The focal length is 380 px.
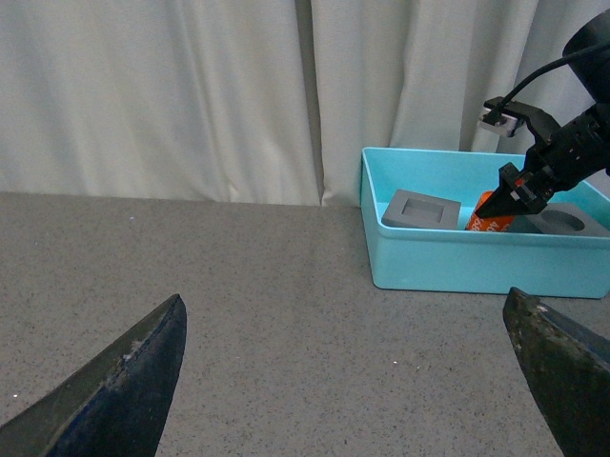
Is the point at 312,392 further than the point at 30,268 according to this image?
No

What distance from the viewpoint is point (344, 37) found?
500mm

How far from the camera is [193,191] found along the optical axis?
2.174ft

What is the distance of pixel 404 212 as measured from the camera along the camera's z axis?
19.84 inches

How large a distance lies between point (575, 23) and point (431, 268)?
1.306 ft

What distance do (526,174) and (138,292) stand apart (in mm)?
471

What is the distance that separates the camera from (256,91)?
0.57 m

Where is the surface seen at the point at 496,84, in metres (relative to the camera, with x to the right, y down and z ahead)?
(0.283, -0.222, 0.557)

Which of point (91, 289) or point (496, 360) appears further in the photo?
point (91, 289)

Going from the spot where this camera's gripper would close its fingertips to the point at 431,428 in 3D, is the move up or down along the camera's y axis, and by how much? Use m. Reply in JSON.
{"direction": "down", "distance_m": 0.155}

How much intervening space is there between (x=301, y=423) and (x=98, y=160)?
54.5cm

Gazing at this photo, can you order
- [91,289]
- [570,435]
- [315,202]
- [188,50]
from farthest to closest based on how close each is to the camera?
[315,202] → [188,50] → [91,289] → [570,435]

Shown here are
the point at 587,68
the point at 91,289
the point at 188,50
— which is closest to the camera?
the point at 587,68

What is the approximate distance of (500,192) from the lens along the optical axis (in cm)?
43.7

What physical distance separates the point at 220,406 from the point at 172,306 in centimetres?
30.1

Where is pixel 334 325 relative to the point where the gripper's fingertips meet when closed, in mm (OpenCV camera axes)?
(24, 86, 337)

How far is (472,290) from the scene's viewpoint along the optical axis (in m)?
0.48

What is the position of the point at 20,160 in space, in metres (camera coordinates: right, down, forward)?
(-0.486, -0.127, 0.646)

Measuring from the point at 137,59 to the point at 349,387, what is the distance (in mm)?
517

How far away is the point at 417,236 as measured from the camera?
429mm

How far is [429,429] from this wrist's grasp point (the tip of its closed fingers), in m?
0.30

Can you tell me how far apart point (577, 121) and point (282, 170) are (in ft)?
1.34

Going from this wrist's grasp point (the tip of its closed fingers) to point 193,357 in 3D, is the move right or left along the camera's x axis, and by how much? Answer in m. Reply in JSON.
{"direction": "left", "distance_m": 0.125}

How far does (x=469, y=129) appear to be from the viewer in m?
0.62

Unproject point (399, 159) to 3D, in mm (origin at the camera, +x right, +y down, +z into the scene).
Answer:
(158, -124, 627)

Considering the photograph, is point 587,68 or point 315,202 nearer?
point 587,68

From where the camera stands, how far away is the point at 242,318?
0.44m
